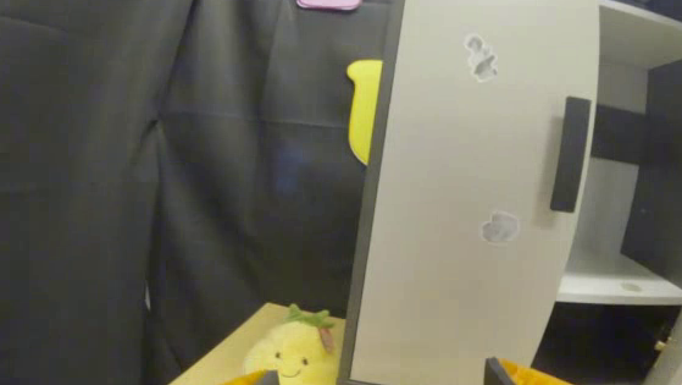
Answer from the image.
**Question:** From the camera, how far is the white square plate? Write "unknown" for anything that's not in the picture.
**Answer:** unknown

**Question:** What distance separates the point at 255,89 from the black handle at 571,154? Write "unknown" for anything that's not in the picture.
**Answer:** Approx. 37.8 in

